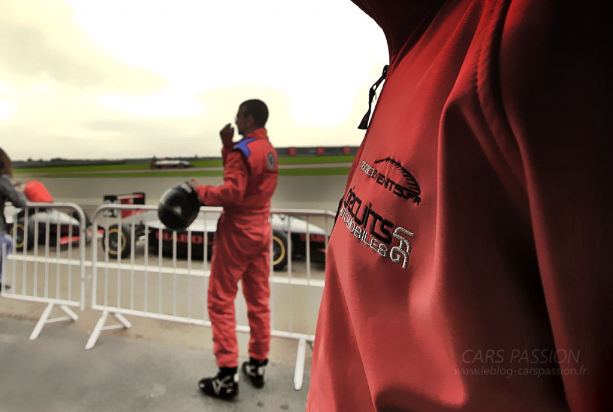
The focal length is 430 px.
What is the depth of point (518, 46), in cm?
64.2
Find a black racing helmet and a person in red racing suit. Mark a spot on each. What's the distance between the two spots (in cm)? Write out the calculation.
Black racing helmet: at (178, 207), depth ≈ 235.5 cm
Person in red racing suit: at (240, 247), depth ≈ 235.8 cm
Offset in the image plane ≈ 40.9 cm
Depth offset = 235.8 − 235.5 = 0.3 cm
Total distance = √(offset in the image plane² + depth offset²) = √(40.9² + 0.3²) = 40.9 cm
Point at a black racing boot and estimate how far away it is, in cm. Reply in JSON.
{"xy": [221, 384], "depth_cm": 226.4}
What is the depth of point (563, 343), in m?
0.657
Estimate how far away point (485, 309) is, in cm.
67.7
